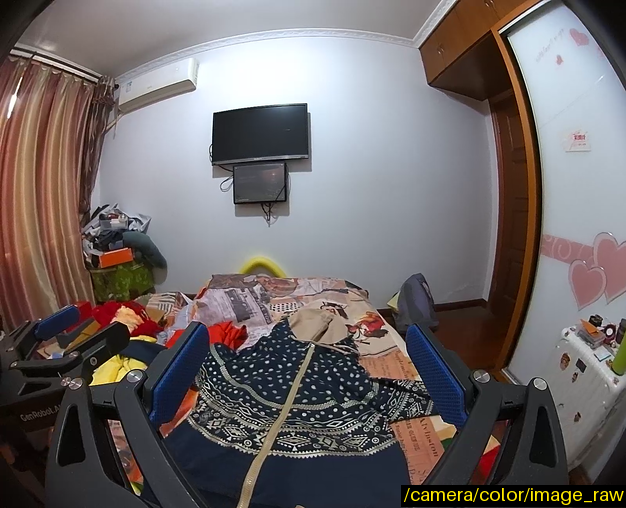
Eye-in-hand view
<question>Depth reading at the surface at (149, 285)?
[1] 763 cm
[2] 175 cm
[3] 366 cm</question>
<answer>[2]</answer>
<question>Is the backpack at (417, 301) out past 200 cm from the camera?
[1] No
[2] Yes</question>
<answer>[1]</answer>
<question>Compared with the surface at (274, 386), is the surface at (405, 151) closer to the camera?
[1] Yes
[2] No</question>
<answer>[2]</answer>
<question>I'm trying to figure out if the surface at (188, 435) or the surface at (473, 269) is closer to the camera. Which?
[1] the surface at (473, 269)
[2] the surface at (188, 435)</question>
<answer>[2]</answer>
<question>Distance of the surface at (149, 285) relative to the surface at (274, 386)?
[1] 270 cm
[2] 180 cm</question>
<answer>[2]</answer>
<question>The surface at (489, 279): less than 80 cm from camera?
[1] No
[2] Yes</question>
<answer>[1]</answer>
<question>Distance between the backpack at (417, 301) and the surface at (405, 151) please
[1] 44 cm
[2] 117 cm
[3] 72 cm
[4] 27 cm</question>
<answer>[2]</answer>
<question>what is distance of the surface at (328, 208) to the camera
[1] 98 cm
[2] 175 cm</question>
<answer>[2]</answer>
